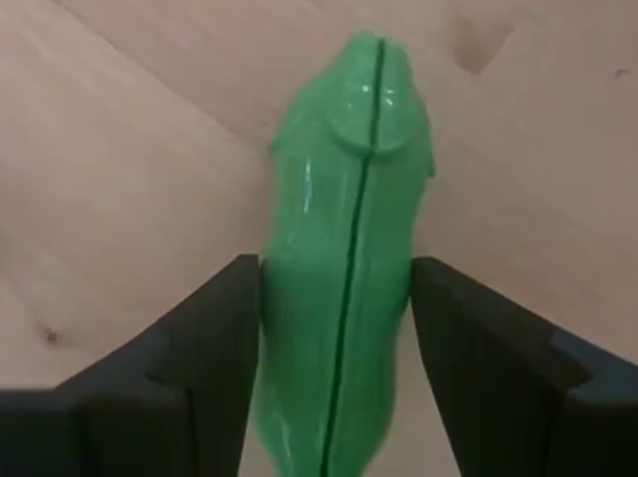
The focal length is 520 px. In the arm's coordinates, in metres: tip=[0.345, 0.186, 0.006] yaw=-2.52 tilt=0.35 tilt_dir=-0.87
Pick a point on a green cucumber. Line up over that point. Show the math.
Green cucumber: pixel (344, 220)
Going straight down, the gripper lands at: (345, 271)
Offset right in the image ≈ 0.000 m
Offset up in the image ≈ 0.011 m
Image right, in the arm's axes = (cos(yaw), sin(yaw)) = (cos(-2.52), sin(-2.52)) = (-0.813, -0.582)
Image up, in the arm's axes = (-sin(yaw), cos(yaw)) = (0.582, -0.813)
Move = offset right · image right + offset up · image up = 0.000 · (-0.813, -0.582) + 0.011 · (0.582, -0.813) = (0.006, -0.009) m
New position = tip + move = (0.345, 0.186) + (0.006, -0.009) = (0.351, 0.177) m
Distance to move = √(0.006² + (-0.009)²) = 0.011 m
Lined up before moving (within 0.02 m)? 0.011 < 0.02, so yes
